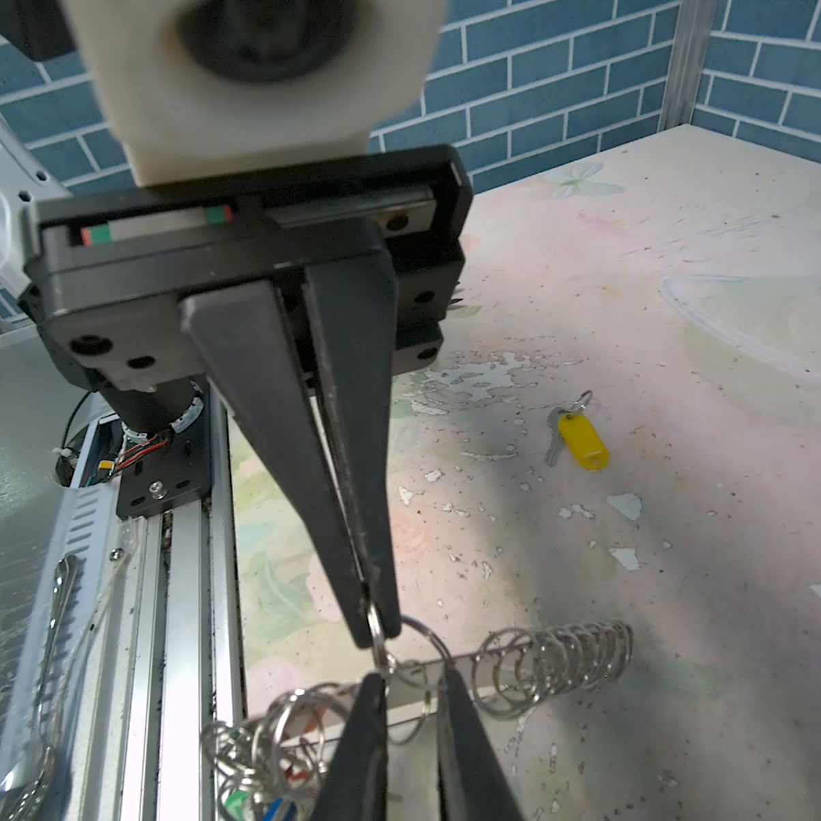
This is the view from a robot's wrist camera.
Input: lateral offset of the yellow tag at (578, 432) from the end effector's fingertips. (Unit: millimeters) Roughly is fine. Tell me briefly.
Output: Close to 127 mm right.
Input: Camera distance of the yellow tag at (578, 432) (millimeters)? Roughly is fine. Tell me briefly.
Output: 330 mm.
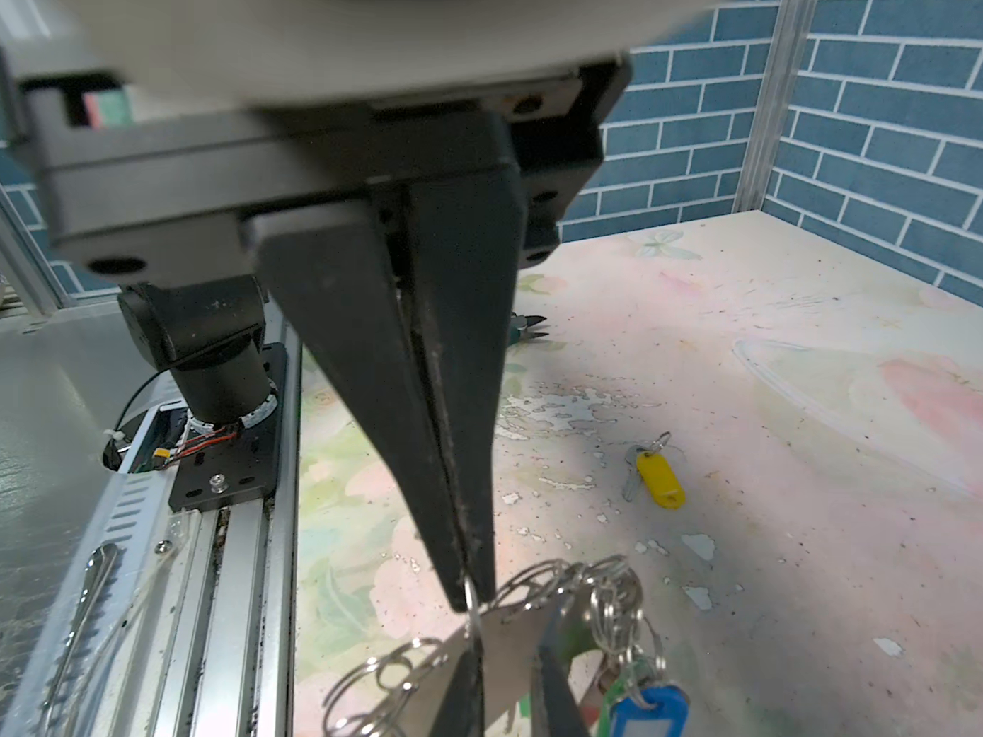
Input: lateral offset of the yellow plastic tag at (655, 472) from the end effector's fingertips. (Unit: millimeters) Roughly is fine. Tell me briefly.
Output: Close to 116 mm right.
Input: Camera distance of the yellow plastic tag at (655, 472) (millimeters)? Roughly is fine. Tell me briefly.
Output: 346 mm.
